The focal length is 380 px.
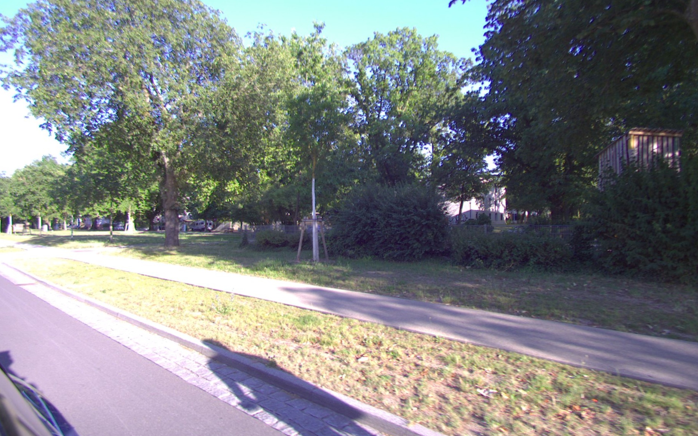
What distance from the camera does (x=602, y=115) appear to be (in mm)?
8122

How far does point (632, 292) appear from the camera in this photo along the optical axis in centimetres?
646

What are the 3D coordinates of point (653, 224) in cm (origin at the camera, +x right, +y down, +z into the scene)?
(595, 13, 744)

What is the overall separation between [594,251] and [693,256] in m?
1.74

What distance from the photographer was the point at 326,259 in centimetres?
1253

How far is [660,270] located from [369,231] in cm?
711

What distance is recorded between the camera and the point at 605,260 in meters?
8.58

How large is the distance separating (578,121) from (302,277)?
26.1 ft

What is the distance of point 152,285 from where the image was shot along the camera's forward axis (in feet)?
31.6

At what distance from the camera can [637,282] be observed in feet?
24.2

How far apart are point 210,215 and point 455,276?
5477 centimetres

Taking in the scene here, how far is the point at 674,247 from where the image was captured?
282 inches

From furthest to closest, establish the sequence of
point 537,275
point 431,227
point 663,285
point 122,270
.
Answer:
point 122,270 → point 431,227 → point 537,275 → point 663,285

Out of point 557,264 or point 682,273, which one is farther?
point 557,264

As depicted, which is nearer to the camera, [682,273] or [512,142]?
[682,273]

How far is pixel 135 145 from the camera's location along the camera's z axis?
60.6 ft

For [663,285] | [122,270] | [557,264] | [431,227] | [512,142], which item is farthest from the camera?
[512,142]

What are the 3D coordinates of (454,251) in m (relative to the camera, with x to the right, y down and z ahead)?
(3.21, 0.97, 11.64)

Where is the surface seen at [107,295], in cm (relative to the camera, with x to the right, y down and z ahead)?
(-537, 168, 855)

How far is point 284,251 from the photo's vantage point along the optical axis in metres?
15.9

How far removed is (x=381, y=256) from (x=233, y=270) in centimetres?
453

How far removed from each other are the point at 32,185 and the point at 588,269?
47.4 meters
